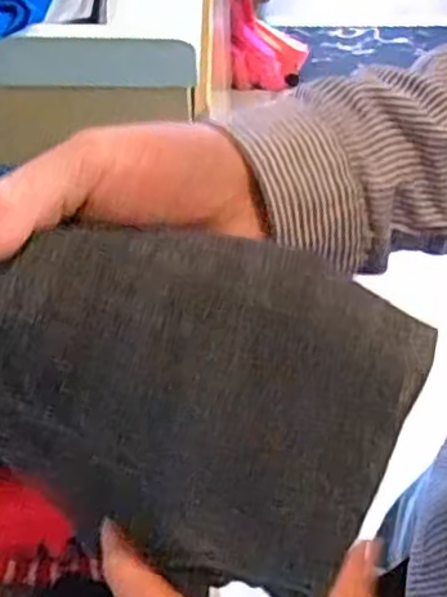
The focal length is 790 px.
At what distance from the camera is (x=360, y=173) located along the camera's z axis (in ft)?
0.890

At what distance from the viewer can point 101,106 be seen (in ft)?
2.079

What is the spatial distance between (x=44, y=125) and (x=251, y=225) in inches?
17.74

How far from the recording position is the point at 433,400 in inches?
35.56

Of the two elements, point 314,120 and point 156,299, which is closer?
point 156,299

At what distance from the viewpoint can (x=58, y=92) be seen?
61.3cm

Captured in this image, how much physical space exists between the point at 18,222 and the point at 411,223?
142 millimetres

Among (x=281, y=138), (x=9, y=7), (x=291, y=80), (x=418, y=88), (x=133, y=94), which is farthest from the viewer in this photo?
(x=291, y=80)

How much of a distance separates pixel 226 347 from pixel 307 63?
4.425 feet

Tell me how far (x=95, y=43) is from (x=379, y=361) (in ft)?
1.383

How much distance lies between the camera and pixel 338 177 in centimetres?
26.7

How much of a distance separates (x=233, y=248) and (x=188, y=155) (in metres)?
0.034

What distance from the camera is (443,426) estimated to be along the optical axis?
2.909 ft

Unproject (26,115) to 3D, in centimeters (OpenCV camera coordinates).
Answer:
(-15.8, -14.8, 64.8)

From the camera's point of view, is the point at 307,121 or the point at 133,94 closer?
the point at 307,121

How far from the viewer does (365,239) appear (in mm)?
283

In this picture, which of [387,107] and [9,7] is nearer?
[387,107]

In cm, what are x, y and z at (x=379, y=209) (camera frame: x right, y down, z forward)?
(5.6, -3.2, 27.8)

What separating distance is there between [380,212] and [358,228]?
0.033 feet

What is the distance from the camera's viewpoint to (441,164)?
28.9 cm

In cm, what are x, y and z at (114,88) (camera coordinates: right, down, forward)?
(-8.4, -16.1, 60.5)

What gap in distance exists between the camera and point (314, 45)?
1.478m

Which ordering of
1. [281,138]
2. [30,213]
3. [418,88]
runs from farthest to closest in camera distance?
[418,88]
[281,138]
[30,213]
